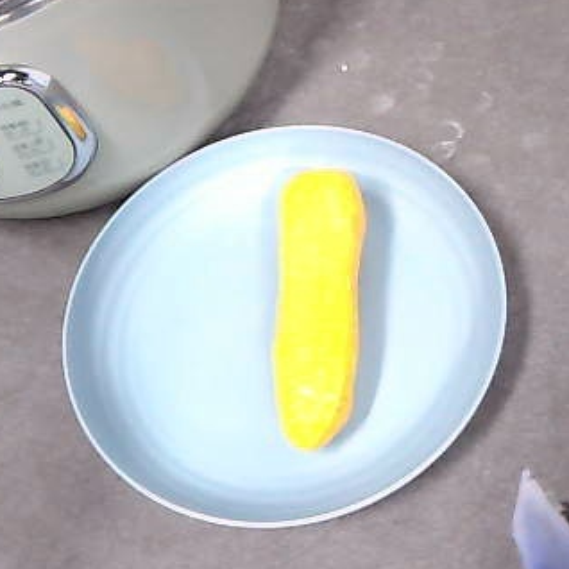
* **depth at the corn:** 341 mm
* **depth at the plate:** 385 mm
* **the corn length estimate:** 127 mm
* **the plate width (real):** 200 mm
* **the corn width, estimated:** 35 mm
